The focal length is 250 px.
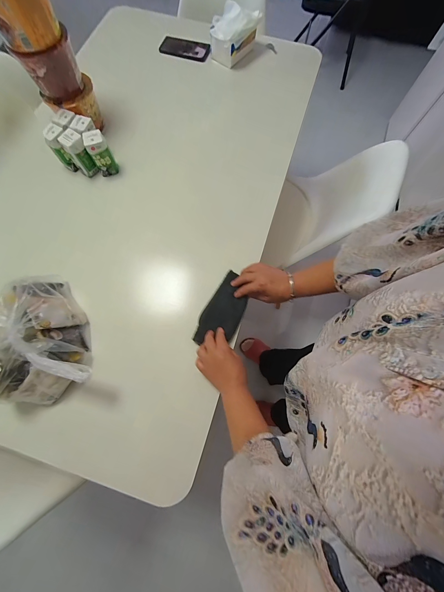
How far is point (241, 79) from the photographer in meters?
0.84

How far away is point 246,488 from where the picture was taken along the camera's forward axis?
0.30 metres

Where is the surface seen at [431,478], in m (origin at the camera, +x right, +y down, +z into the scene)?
(0.128, 0.111, 0.149)

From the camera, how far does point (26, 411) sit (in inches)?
20.26

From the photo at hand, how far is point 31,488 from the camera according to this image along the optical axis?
1.624 feet

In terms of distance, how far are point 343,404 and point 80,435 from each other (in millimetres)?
526

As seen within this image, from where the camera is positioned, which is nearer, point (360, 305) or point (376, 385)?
point (376, 385)

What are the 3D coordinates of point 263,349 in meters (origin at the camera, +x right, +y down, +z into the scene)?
(0.212, 0.270, 1.242)

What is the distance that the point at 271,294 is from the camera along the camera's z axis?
52.7 cm

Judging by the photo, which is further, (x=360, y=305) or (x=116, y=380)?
(x=116, y=380)

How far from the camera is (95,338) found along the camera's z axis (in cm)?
58.9

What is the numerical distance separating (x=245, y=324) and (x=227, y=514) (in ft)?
4.32

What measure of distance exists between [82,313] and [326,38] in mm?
2140

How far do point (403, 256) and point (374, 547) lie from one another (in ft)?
0.98

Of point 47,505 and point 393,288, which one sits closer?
point 393,288

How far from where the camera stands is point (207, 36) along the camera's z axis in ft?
2.73

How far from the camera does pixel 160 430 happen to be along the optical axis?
0.53 m

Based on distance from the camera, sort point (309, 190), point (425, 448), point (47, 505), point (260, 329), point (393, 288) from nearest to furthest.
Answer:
point (425, 448) < point (393, 288) < point (47, 505) < point (309, 190) < point (260, 329)

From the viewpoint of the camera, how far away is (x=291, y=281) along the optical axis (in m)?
0.52

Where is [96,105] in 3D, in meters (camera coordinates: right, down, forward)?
(-0.345, -0.523, 0.675)

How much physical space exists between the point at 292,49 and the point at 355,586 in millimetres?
1219

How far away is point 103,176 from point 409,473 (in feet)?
2.74

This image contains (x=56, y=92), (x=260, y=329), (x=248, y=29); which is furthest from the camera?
(x=260, y=329)
